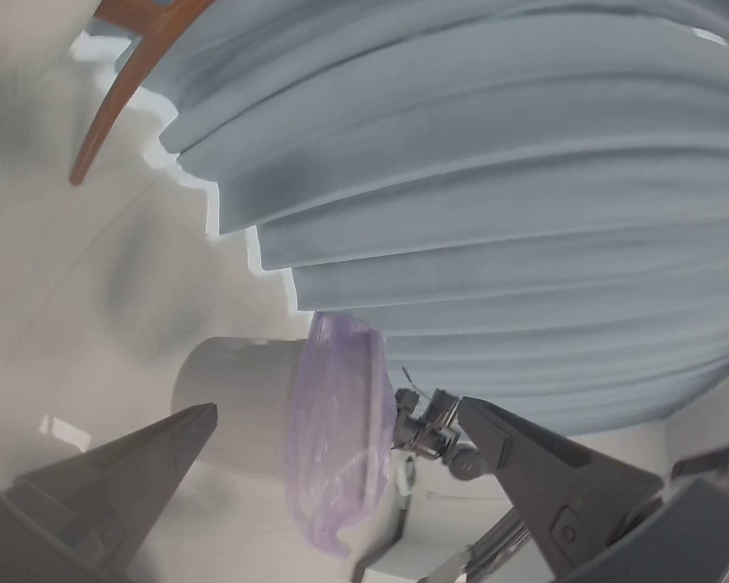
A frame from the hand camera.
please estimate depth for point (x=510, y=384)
1172 mm

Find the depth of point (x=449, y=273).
681 mm

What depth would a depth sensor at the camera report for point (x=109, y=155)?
321 mm

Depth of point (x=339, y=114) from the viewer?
384 mm

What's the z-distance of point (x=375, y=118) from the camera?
425 mm

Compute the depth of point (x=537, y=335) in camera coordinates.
851 mm

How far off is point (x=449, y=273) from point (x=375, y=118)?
424 mm

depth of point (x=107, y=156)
316 mm

